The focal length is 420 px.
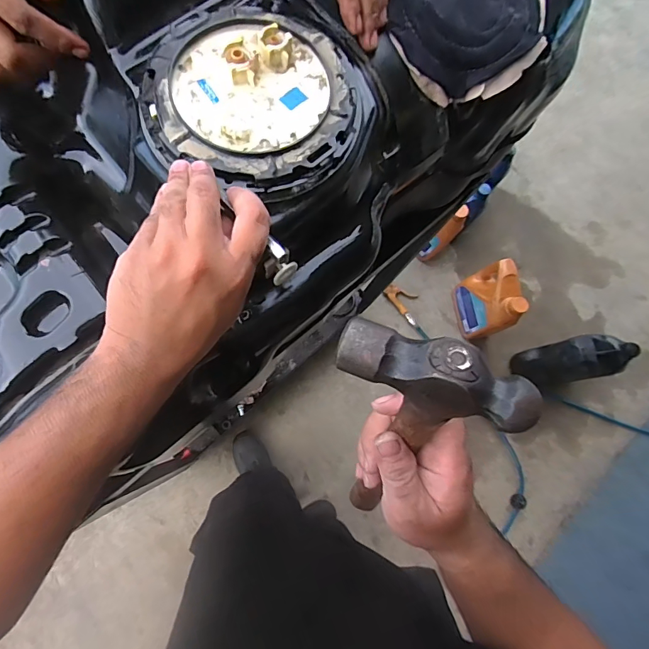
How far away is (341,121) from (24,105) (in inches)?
11.94

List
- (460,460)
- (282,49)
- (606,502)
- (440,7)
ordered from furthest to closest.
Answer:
(606,502) → (440,7) → (282,49) → (460,460)

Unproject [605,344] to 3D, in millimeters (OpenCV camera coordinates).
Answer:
(854, 67, 1356)

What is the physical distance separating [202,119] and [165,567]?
142.9 cm

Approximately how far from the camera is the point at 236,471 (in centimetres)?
137.8

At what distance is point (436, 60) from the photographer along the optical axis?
1.353 ft

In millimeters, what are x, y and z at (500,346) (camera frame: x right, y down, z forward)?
(765, 101, 1915)

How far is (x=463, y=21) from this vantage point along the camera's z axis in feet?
1.351

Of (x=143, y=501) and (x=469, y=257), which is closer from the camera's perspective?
(x=143, y=501)

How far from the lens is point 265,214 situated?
10.47 inches

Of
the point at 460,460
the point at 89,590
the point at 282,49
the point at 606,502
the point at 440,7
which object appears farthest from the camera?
the point at 606,502

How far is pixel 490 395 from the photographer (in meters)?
0.195

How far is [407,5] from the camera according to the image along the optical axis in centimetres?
40.8

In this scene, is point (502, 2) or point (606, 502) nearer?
point (502, 2)

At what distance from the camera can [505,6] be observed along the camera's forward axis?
1.392 feet

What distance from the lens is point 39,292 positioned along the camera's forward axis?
35.3 centimetres

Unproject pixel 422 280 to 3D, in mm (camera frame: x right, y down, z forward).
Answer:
(365, -164, 1643)

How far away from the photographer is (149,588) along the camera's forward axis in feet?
4.252

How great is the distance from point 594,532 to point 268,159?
187.6 centimetres

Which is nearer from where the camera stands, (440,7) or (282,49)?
(282,49)

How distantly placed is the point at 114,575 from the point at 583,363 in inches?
62.03

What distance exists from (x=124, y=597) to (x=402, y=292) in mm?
1411

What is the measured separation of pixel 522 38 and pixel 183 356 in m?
0.429
